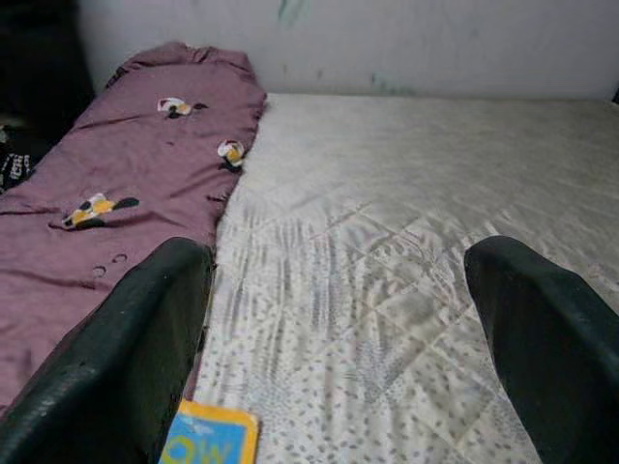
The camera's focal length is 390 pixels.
What's the distance from my viewpoint to the spot at (190,168) (inches)?
=> 33
Which is the more distant of the spot at (573,157) and the spot at (355,397)?
=> spot at (573,157)
How far is the spot at (573,157) from the spot at (476,351) (inches)?
=> 29
